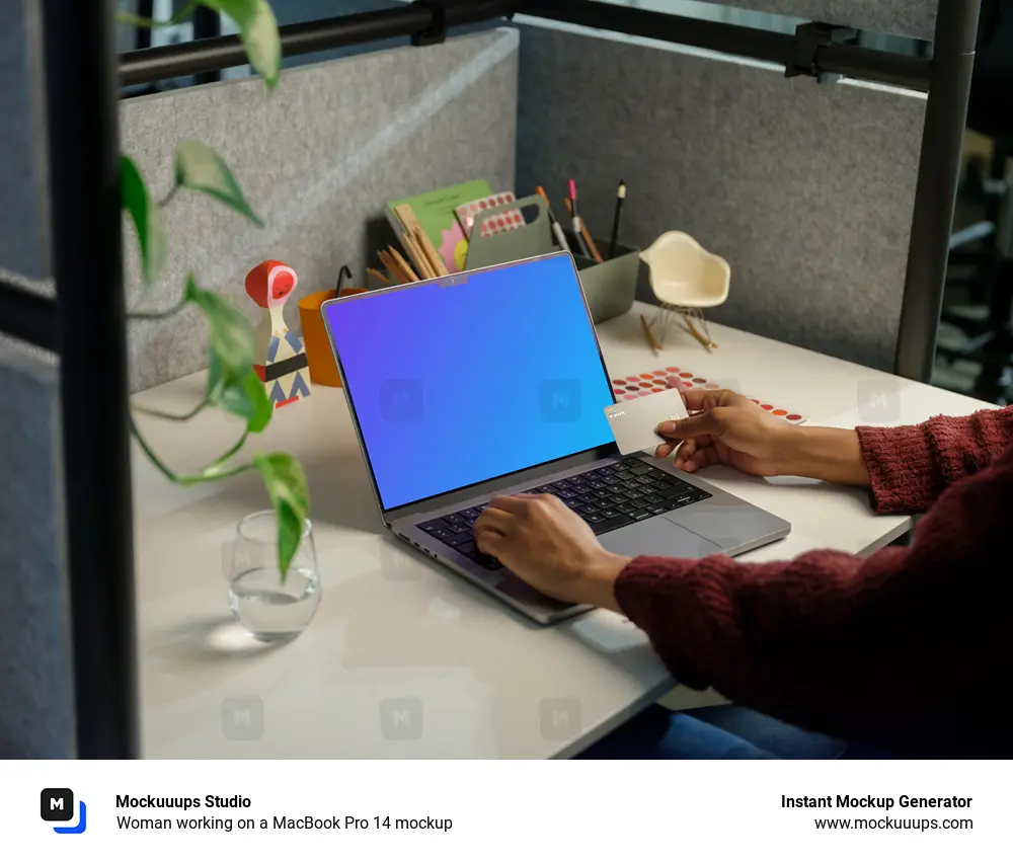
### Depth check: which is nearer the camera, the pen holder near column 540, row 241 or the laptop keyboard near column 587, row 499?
The laptop keyboard

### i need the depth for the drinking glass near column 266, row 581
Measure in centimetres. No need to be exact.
~144 centimetres

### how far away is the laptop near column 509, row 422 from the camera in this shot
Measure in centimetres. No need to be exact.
~165 centimetres

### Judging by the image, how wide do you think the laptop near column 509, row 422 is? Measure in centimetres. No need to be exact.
~25 centimetres

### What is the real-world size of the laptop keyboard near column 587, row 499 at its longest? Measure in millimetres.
~242 millimetres

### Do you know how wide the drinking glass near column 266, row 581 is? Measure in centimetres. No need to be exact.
~7 centimetres

